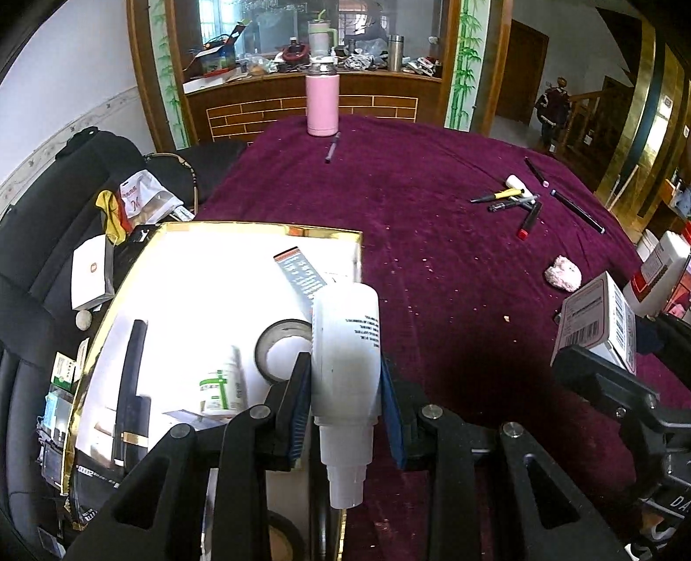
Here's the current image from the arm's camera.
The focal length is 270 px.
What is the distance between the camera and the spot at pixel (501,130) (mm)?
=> 3009 mm.
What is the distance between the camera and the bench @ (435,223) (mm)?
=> 337 mm.
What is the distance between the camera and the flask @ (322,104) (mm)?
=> 467 mm.
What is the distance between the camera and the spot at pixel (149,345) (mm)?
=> 203 mm.
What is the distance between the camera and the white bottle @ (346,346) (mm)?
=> 103 mm.
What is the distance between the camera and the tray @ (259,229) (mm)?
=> 256 mm.
